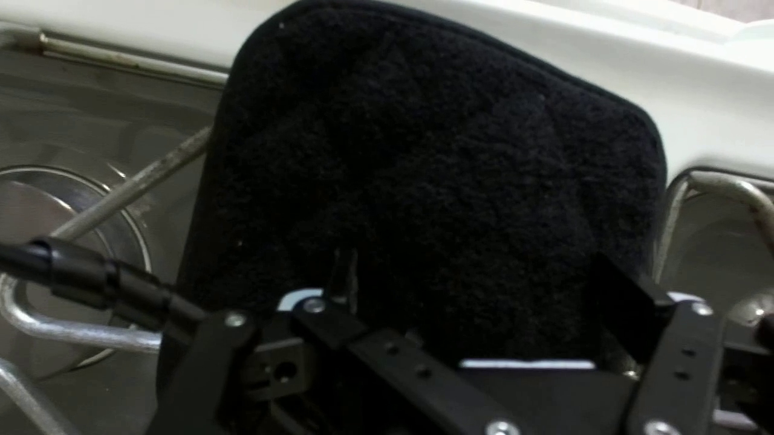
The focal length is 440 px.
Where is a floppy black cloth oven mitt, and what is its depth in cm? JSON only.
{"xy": [412, 147], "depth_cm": 14.6}
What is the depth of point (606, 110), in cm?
14.7
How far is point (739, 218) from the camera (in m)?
0.221
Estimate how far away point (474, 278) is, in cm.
15.0
